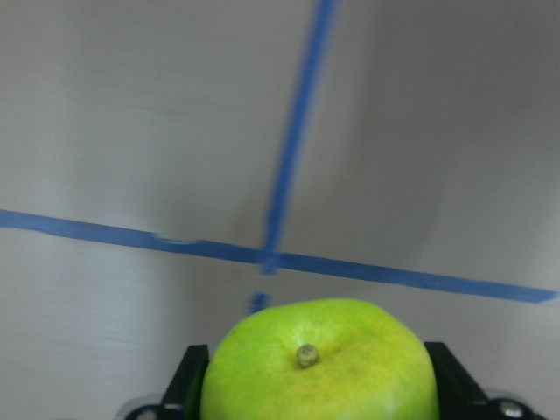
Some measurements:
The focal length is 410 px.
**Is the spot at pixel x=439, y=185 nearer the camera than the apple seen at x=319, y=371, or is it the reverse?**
apple seen at x=319, y=371

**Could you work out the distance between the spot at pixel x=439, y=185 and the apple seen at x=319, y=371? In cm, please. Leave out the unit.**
12.7

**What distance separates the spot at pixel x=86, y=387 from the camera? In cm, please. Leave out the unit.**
20.4

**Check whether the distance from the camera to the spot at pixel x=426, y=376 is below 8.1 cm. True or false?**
false

